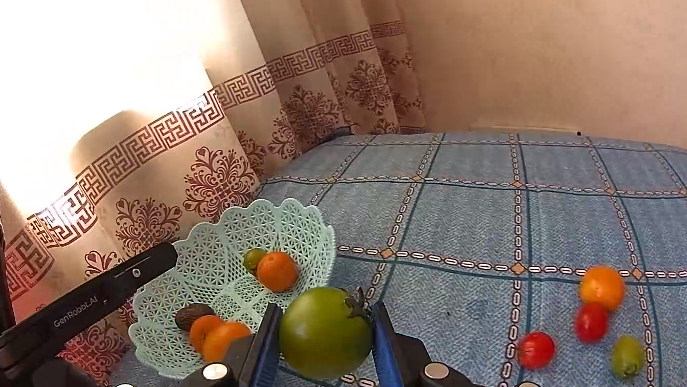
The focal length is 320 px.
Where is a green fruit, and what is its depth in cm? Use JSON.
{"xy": [324, 326], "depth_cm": 10.0}
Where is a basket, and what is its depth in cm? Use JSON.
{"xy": [210, 273], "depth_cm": 34.3}
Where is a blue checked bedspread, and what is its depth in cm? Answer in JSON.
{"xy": [475, 236], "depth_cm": 28.2}
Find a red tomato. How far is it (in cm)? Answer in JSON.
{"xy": [537, 349], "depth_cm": 16.3}
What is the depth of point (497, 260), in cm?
25.4
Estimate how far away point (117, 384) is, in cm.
25.4
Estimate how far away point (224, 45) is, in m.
0.431
